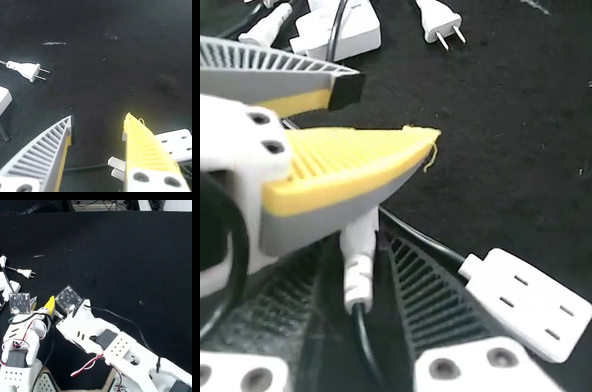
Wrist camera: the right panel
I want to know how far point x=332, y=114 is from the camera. around 22.8 cm
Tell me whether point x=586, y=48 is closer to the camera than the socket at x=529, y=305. no
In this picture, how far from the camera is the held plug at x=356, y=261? around 11.4 cm
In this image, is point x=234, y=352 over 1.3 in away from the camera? yes
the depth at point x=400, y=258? around 11.3 cm
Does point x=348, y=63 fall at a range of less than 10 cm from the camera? no
